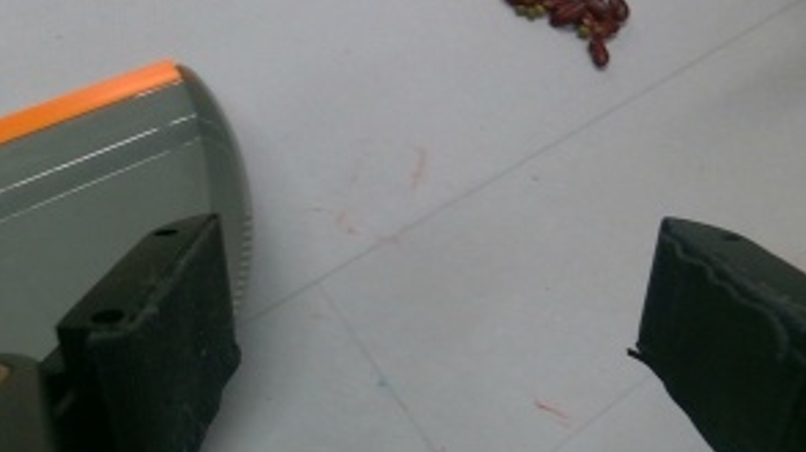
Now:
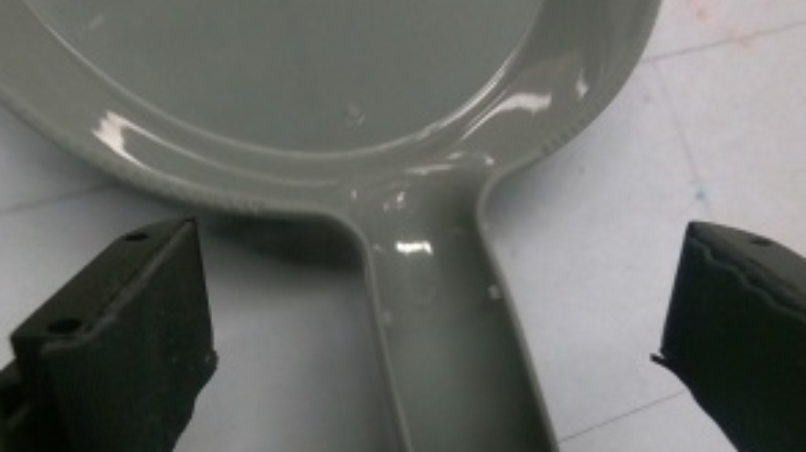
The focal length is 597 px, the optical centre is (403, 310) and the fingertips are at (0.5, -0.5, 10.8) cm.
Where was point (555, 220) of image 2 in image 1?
[252, 450]
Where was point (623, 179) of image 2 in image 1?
[308, 392]
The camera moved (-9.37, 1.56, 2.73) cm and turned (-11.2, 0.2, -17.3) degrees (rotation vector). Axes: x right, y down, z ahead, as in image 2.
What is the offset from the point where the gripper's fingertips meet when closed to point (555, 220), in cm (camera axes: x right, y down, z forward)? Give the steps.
Same point in image 1: (252, 450)
Lens distortion: small
Without the rotation = (252, 450) rotated by (11.2, -0.2, 17.3) degrees = (236, 282)
Shift in x = 236 - 555 = -319 px
Pixels from centre = 236 - 403 = -167 px
Depth = (focal length * move right - pixels from centre * move ahead) / shift = (597 * (-9.37) - (-167) * 2.73) / (-319) = (-5593.89 - (-455.91)) / (-319) = -5137.98 / (-319) = 16.1 cm
Right of the camera = (x - centre x) * depth / focal length = (555 - 403) * 16.1 / 597 = 4.1 cm
Down from the camera = (y - centre y) * depth / focal length = (220 - 310) * 16.1 / 597 = -2.4 cm
From the fingertips = (right, down, depth) - fingertips = (4.1, -2.4, 16.1) - (0.5, -0.5, 10.8) = (3.6, -1.9, 5.3) cm
Between the fingers? no
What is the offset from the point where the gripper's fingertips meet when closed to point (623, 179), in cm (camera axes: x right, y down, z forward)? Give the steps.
Same point in image 1: (308, 392)
Lens distortion: small
Without the rotation = (308, 392) rotated by (11.2, -0.2, 17.3) degrees = (304, 244)
Shift in x = 304 - 623 = -319 px
Pixels from centre = 304 - 403 = -99 px
Depth = (focal length * move right - pixels from centre * move ahead) / shift = (597 * (-9.37) - (-99) * 2.73) / (-319) = (-5593.89 - (-270.27)) / (-319) = -5323.62 / (-319) = 16.7 cm
Right of the camera = (x - centre x) * depth / focal length = (623 - 403) * 16.7 / 597 = 6.2 cm
Down from the camera = (y - centre y) * depth / focal length = (179 - 310) * 16.7 / 597 = -3.7 cm
From the fingertips = (right, down, depth) - fingertips = (6.2, -3.7, 16.7) - (0.5, -0.5, 10.8) = (5.7, -3.2, 5.9) cm
Between the fingers? no
